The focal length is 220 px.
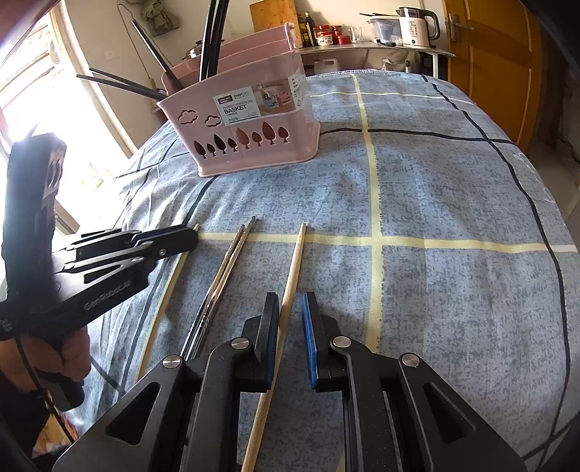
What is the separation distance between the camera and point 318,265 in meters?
0.138

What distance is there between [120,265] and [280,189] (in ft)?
0.459

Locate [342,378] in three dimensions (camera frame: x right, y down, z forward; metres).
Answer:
(0.018, 0.046, 0.065)

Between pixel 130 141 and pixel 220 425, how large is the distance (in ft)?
5.278

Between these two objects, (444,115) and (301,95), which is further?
(444,115)

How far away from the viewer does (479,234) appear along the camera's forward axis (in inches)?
4.50

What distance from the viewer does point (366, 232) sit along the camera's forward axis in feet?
0.465

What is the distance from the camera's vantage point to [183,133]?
20.2 centimetres

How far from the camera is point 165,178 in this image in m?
0.277

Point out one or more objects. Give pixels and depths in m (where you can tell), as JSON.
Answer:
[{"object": "wooden chopstick", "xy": [170, 286], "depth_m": 0.161}, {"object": "pink utensil basket", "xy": [253, 145], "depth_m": 0.209}, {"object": "blue-grey checked cloth", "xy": [435, 189], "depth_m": 0.144}, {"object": "kettle", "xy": [416, 25]}]

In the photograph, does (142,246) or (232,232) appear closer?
(142,246)

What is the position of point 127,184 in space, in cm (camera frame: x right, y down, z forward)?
(-29.7, -10.9, 32.4)

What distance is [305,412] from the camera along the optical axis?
9.0 cm

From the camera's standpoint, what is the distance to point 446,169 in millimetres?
154

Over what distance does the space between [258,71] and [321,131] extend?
0.378 feet

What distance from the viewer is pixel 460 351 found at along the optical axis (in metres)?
0.083

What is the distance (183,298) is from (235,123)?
163 mm

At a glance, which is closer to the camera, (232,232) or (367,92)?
(232,232)
